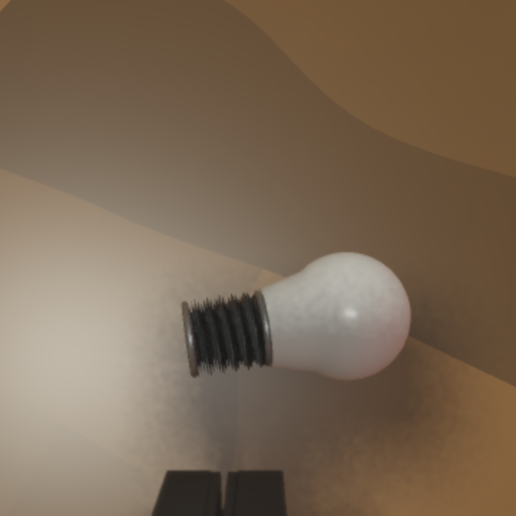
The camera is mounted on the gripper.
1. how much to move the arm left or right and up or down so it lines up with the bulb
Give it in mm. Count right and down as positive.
[13, -9]
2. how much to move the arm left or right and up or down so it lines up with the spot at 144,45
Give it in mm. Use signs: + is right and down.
[-25, -59]
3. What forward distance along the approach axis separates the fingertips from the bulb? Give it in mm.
46
